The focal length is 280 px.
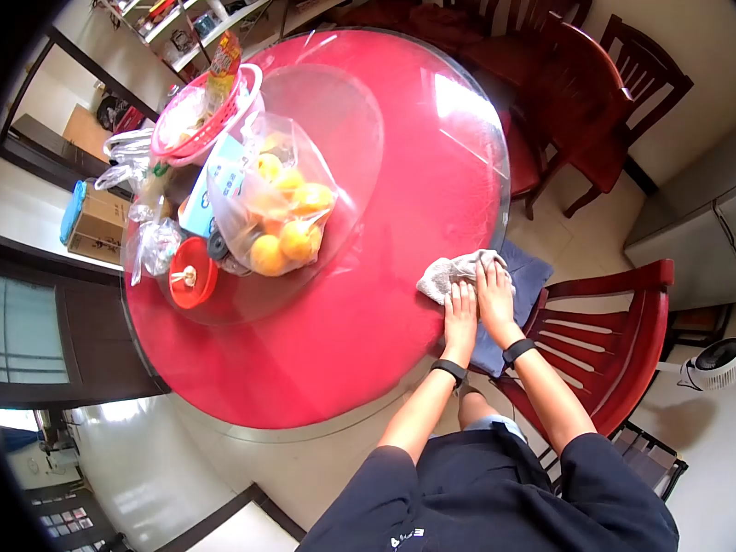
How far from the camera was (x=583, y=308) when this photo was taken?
0.543 m

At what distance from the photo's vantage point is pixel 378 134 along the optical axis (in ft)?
2.050

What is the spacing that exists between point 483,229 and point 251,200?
45.4cm

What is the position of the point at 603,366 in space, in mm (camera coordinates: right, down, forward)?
(473, 186, 408)

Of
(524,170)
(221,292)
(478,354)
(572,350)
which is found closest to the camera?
(572,350)

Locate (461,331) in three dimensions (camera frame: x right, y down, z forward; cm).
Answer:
(16.9, 10.2, 49.1)

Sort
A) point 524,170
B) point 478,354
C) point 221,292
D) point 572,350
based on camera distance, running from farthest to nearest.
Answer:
point 524,170, point 478,354, point 221,292, point 572,350

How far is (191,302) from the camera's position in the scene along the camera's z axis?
62.8cm

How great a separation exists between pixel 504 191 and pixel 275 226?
49.5cm

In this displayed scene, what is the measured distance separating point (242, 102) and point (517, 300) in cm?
96.9

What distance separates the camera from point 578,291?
1.919 ft

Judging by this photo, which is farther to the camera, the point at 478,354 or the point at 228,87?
the point at 478,354

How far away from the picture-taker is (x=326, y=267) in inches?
24.39

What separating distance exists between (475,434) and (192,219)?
0.751m

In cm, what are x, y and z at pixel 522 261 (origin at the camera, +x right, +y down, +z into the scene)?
(46.1, -4.5, 76.0)

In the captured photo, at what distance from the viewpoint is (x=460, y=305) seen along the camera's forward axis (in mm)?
513

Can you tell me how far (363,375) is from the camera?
1.834 ft

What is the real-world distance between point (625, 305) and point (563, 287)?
0.846 ft

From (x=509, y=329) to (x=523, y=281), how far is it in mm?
395

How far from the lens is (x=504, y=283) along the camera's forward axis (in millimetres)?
493

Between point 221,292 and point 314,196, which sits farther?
point 221,292

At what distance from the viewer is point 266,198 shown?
451 mm
